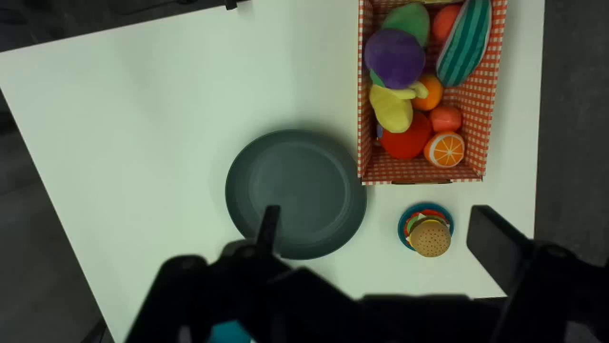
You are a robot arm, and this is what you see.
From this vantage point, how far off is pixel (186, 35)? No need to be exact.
57 centimeters.
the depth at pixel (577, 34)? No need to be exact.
117 centimeters.
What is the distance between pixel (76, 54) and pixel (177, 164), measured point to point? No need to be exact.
25 centimeters.
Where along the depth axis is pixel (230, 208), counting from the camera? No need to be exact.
64 centimeters.
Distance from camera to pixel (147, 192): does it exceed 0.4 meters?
Yes.
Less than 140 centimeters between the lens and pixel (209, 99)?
Yes.
